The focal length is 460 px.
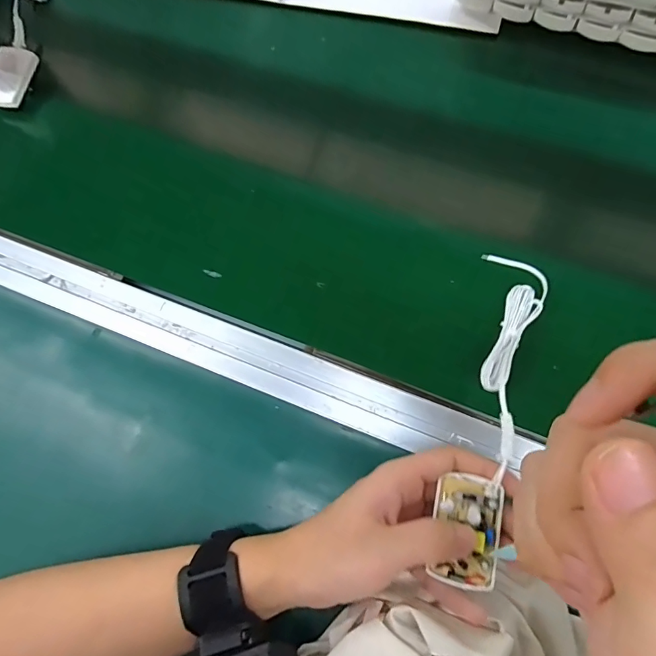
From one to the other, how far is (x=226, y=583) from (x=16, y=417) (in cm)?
24.8

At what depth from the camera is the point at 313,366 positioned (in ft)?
1.179

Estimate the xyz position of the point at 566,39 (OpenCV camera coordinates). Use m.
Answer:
(0.233, -0.279, 0.446)

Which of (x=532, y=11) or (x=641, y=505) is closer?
(x=641, y=505)

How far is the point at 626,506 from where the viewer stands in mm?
101

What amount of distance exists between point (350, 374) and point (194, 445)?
0.428 ft

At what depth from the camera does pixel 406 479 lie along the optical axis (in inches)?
10.57

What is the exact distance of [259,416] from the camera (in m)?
0.354

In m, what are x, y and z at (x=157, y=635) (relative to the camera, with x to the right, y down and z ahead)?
(-0.098, 0.179, 0.270)

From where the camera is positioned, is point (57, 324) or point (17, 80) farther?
point (17, 80)

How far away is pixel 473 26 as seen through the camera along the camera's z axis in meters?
0.459

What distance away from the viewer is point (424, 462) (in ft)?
0.904

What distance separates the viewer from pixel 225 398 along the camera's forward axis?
0.359 meters

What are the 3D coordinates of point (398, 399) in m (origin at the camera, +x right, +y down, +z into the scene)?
(0.055, 0.056, 0.350)

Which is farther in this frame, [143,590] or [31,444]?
[31,444]

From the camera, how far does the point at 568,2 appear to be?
0.413m

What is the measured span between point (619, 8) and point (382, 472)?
1.471 feet

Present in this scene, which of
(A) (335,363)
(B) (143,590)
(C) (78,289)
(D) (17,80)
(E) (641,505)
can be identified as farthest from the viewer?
(D) (17,80)

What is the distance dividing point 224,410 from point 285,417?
0.048 meters

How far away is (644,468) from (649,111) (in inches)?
19.32

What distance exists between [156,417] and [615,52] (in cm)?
52.9

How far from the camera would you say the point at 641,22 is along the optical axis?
402 mm

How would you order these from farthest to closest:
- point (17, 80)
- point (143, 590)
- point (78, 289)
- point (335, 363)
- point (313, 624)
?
point (17, 80) → point (78, 289) → point (335, 363) → point (313, 624) → point (143, 590)
